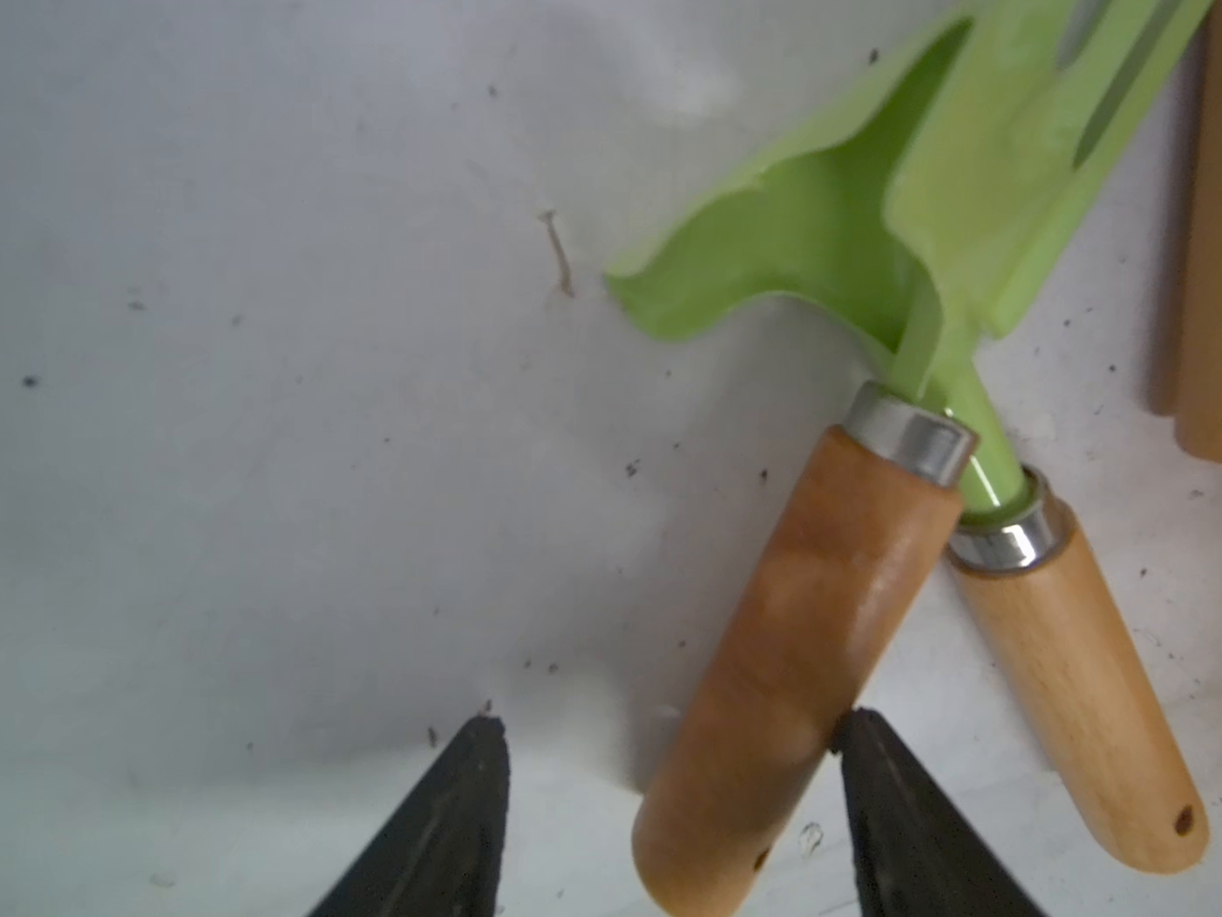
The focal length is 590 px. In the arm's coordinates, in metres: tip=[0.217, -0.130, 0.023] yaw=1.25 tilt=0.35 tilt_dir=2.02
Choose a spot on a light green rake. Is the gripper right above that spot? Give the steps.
Light green rake: pixel (778, 649)
Going straight down, the gripper lands at: (640, 688)
Error right in the picture ≈ 0.016 m
Error up in the picture ≈ 0.017 m
Picture right, in the arm's axes = (cos(yaw), sin(yaw)) = (cos(1.25), sin(1.25)) = (0.315, 0.949)
Picture up, in the arm's axes = (-sin(yaw), cos(yaw)) = (-0.949, 0.315)
Move = error right * picture right + error up * picture up = 0.016 * (0.315, 0.949) + 0.017 * (-0.949, 0.315) = (-0.011, 0.021) m
Goal = tip + move = (0.217, -0.130) + (-0.011, 0.021) = (0.206, -0.109) m
Distance to move = sqrt((-0.011)^2 + 0.021^2) = 0.024 m
Lined up (within 0.02 m)? 0.024 >= 0.02, so no
